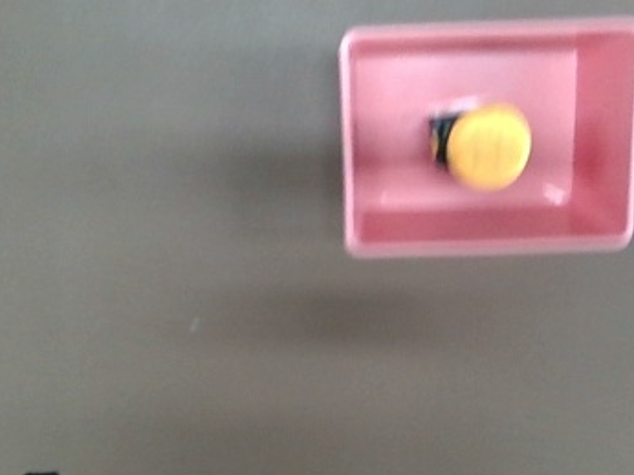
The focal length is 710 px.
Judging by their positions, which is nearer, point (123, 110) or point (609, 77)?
point (609, 77)

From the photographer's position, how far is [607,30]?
339 mm

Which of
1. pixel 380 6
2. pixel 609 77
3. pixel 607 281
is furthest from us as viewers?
pixel 607 281

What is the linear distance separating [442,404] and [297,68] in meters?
0.227

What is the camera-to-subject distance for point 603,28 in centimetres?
33.5

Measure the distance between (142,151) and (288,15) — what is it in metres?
0.116

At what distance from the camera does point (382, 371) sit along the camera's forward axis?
0.447 meters

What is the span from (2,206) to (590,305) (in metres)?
0.363

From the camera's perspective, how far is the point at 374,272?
0.432m

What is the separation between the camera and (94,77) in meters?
0.409

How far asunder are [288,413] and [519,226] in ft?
0.615

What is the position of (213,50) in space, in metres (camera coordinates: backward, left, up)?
(-0.404, 0.059, 0.107)

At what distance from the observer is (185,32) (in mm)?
402

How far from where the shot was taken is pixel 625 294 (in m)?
0.433

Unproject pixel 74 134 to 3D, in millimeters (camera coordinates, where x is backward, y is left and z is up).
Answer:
(-416, 142, 60)

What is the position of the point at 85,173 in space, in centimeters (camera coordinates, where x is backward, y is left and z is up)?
(-42.1, 13.7, 3.8)

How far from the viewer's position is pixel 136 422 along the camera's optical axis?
45.8cm

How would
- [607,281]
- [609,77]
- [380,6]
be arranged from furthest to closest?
[607,281] → [380,6] → [609,77]

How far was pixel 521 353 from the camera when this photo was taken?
44.3 cm

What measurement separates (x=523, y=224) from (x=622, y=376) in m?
0.135

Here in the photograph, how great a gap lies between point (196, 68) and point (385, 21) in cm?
11.1

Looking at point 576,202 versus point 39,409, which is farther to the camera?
point 39,409
